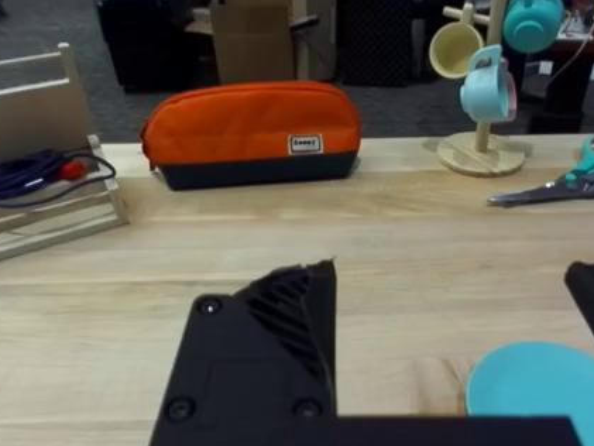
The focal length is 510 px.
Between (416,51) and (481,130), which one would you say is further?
(416,51)

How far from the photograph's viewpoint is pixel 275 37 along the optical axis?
3.020 meters

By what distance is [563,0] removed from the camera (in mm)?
1311

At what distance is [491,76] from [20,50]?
449.5 cm

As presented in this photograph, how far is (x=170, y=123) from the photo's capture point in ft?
1.821

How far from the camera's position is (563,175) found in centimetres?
54.3

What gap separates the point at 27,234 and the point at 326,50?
2.930 meters

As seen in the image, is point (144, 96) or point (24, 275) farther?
point (144, 96)

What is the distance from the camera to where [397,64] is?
122.80 inches

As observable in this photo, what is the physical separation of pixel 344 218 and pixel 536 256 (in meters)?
0.184

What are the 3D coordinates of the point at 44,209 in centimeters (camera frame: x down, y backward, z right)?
(-1.2, -50.8, -23.8)

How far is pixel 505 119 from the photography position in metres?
0.556

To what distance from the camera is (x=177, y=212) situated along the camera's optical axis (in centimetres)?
54.4

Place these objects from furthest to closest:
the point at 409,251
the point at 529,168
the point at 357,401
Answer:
the point at 529,168 → the point at 409,251 → the point at 357,401

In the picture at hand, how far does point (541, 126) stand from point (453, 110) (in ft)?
4.561

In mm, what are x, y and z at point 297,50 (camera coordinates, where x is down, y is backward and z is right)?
(-1038, -3125, 5)

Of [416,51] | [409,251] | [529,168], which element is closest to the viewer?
[409,251]

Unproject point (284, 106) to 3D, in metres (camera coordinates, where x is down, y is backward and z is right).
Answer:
(-0.123, -0.549, -0.013)

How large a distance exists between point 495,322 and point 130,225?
359mm

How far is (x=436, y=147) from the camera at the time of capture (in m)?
0.629

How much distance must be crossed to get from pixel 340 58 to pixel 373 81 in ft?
0.884

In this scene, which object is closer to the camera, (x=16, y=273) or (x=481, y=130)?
(x=16, y=273)

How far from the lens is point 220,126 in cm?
55.3
